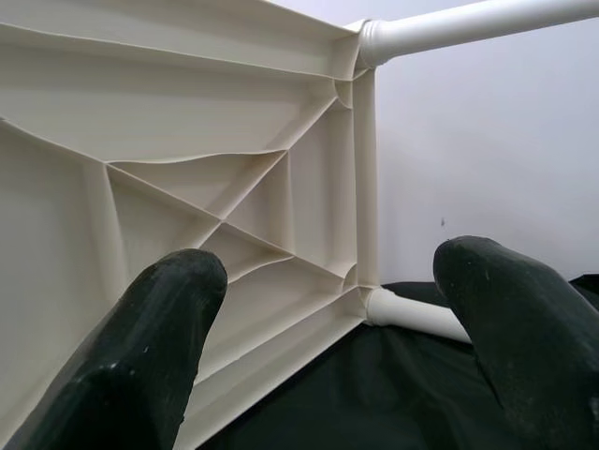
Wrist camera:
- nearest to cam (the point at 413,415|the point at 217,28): point at 217,28
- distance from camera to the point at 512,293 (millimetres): 72
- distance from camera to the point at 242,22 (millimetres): 280
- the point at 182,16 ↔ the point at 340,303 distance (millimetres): 334
